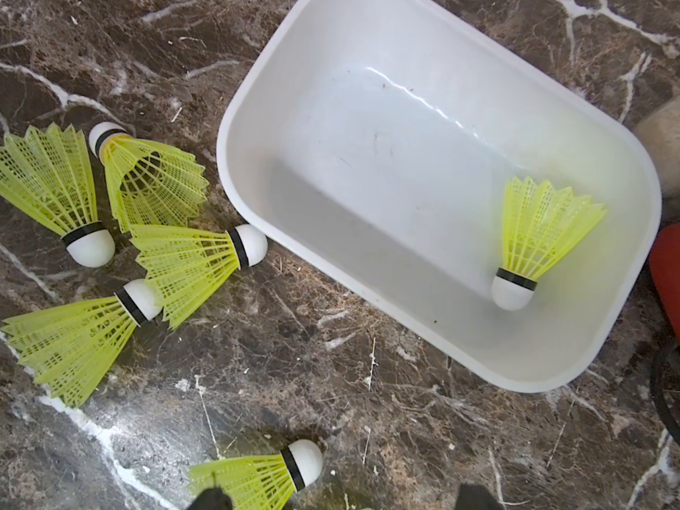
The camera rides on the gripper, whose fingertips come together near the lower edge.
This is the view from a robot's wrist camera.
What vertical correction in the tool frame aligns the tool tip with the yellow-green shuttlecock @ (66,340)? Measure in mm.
down 31 millimeters
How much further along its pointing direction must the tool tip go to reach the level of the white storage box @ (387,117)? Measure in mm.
about 242 millimeters
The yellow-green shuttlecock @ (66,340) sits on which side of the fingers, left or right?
left
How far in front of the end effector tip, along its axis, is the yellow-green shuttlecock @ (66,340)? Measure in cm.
about 11.7 centimeters
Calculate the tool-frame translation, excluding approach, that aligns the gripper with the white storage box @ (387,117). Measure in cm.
right 3.0 centimeters / up 7.4 centimeters
